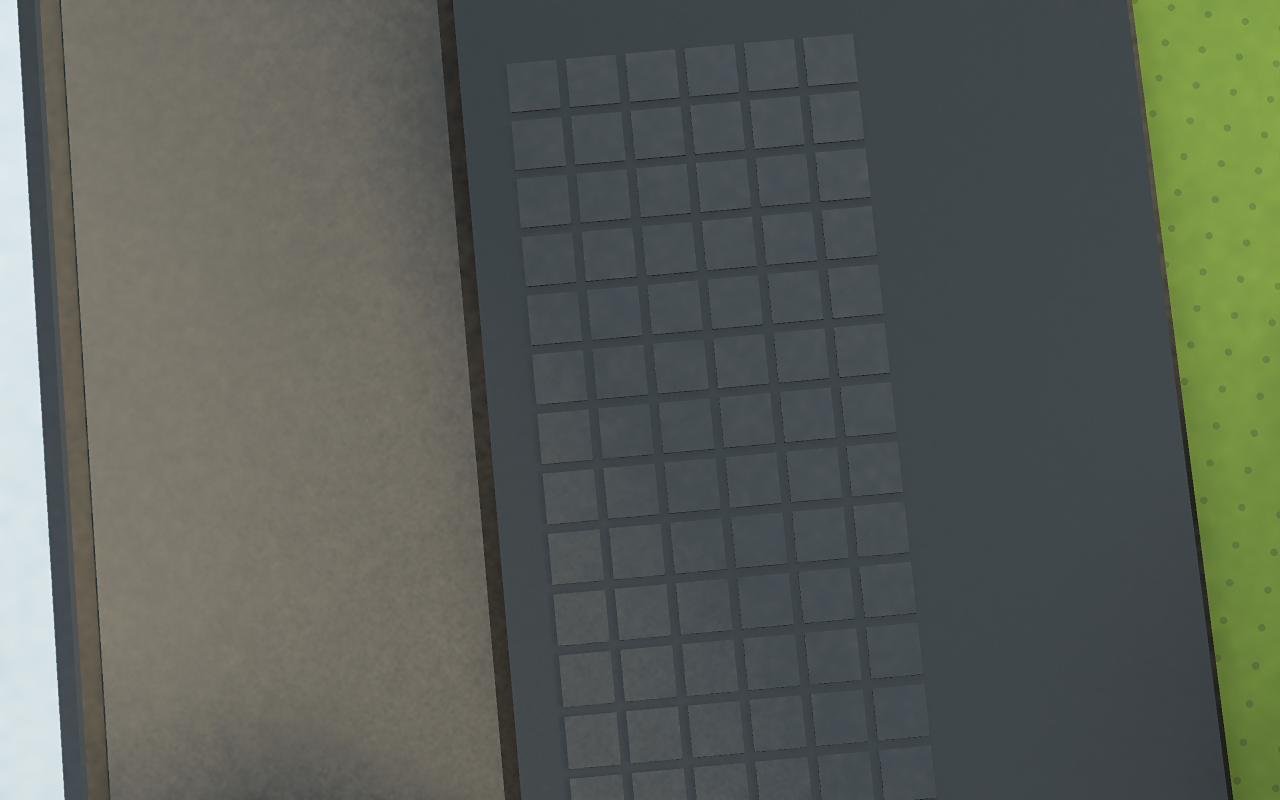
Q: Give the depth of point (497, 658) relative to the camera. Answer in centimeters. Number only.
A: 103.1
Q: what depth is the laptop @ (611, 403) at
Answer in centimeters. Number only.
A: 105.3
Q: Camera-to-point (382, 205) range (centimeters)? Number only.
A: 102.2
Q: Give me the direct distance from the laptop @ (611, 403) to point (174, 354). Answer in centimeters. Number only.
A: 17.7
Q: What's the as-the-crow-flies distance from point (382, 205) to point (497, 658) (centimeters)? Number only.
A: 14.3
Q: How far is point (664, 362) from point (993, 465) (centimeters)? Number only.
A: 10.7
